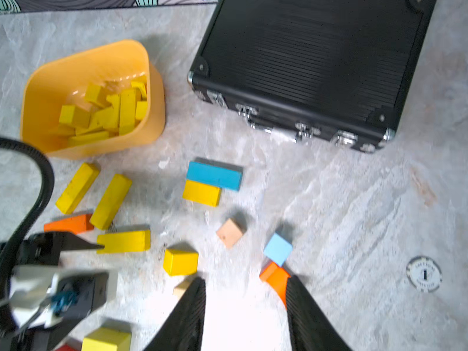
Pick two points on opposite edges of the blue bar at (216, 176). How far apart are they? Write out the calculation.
Physical span ≈ 9.0 cm
Edges: (188, 170), (240, 182)
Span in the image = sqrt((240 - 188)^2 + (182 - 170)^2) = 53 px
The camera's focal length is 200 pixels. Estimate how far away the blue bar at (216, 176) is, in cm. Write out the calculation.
Depth = focal length * physical span / span in the image = 200 * 9.0 / 53 = 34.0 cm
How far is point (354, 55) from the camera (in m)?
0.271
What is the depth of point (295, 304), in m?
0.078
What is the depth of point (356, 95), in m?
0.261
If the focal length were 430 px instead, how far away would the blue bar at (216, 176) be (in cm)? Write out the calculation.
Depth = focal length * physical span / span in the image = 430 * 9.0 / 53 = 73.0 cm
